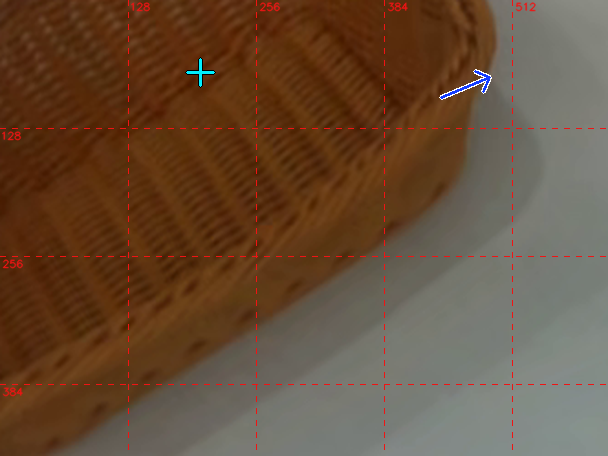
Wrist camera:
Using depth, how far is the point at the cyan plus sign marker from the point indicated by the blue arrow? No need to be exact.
Around 13 cm.
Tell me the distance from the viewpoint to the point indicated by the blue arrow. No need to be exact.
Looks like 49 cm.
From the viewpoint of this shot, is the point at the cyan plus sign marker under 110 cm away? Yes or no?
yes
